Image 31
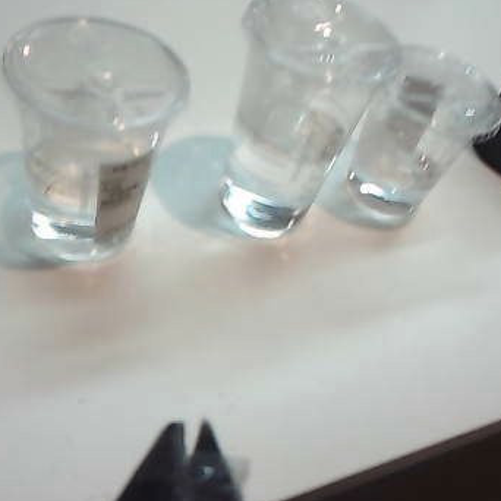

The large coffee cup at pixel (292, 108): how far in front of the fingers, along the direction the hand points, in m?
0.290 m.
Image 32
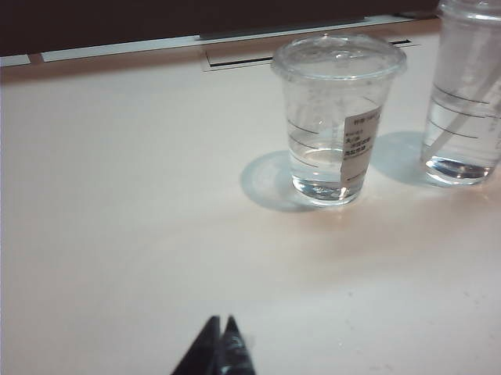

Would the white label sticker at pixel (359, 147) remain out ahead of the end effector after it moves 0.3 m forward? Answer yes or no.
No.
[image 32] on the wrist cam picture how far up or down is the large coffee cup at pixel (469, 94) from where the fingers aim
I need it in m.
Up: 0.010 m.
